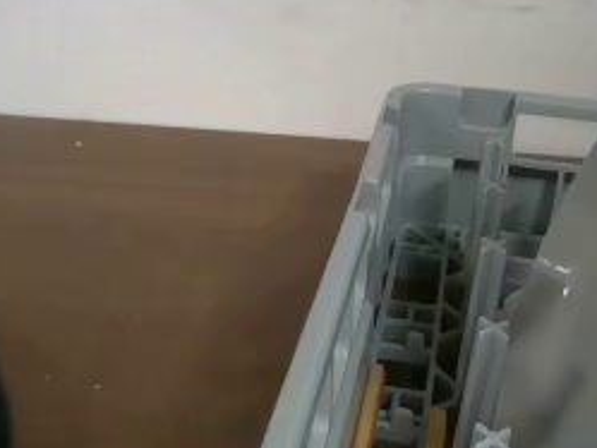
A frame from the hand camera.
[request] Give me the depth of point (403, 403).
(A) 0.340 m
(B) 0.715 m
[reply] A
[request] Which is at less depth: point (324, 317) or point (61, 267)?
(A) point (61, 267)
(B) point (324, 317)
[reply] B
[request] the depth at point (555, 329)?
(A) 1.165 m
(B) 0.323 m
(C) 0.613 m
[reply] B
